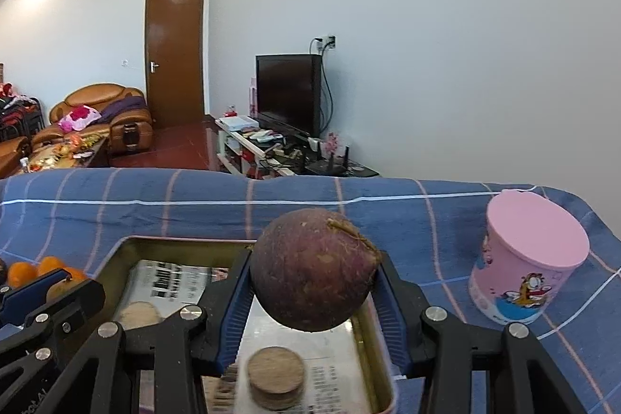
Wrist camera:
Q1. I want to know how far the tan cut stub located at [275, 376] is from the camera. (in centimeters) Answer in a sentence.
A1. The tan cut stub located at [275, 376] is at a depth of 13.2 centimeters.

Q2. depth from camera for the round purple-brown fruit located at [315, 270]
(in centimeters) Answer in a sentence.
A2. In this image, the depth of the round purple-brown fruit located at [315, 270] is roughly 9.0 centimeters.

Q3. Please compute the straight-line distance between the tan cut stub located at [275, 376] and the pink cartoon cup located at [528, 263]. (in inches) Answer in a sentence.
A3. Going straight from the tan cut stub located at [275, 376] to the pink cartoon cup located at [528, 263] covers 7.1 inches.

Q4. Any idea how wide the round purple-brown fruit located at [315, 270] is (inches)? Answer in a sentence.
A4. The span of the round purple-brown fruit located at [315, 270] from edge to edge is 1.8 inches.

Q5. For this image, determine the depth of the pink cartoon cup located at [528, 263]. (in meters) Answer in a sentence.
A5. The z-distance from the camera to the pink cartoon cup located at [528, 263] is 0.155 meters.

